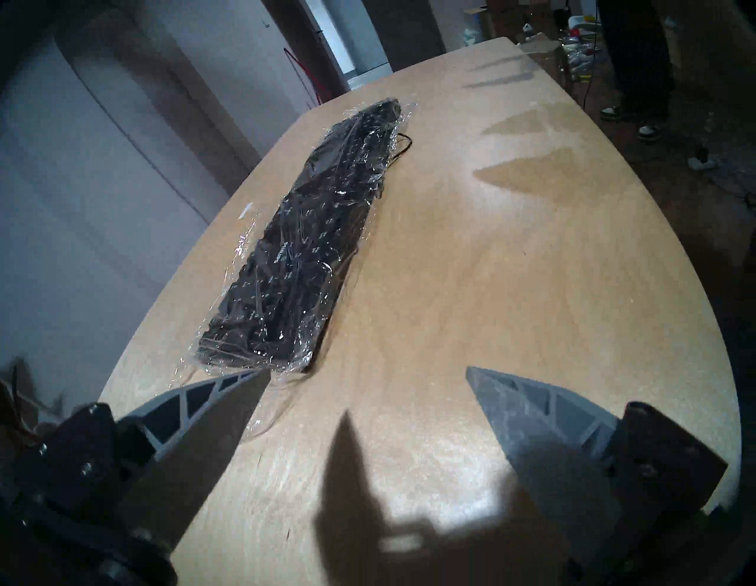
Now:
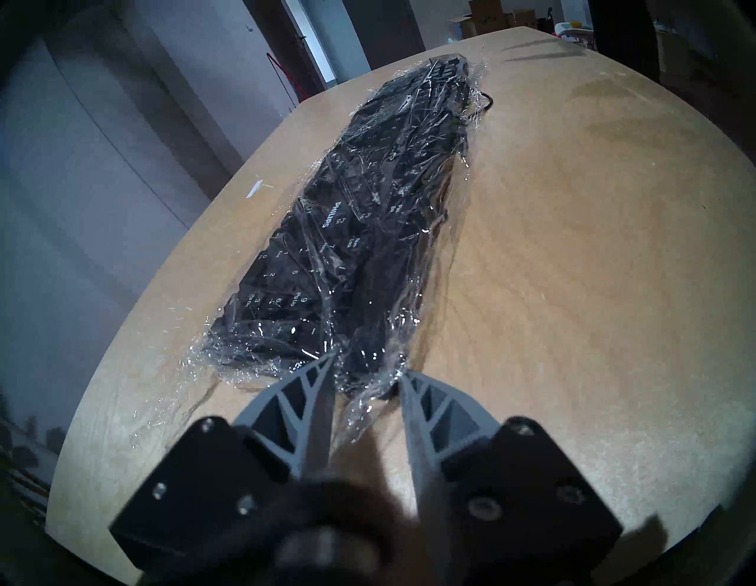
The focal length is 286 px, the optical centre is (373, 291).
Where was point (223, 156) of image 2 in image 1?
[240, 152]
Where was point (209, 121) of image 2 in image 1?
[227, 119]
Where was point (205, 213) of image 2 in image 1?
[209, 228]
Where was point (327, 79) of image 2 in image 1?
[345, 71]
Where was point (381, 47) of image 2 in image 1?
[398, 36]
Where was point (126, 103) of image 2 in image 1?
[146, 104]
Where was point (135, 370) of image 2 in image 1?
[152, 353]
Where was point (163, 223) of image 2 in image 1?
[184, 218]
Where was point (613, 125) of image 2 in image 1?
[502, 170]
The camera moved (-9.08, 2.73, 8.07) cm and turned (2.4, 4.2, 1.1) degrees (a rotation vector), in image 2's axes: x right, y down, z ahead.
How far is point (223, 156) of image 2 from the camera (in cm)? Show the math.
Match in image 1: (240, 152)
Lens distortion: too large to triangulate
Depth ≈ 210.1 cm
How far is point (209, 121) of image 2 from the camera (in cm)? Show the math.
Match in image 1: (227, 119)
Lens distortion: too large to triangulate
Depth ≈ 188.8 cm
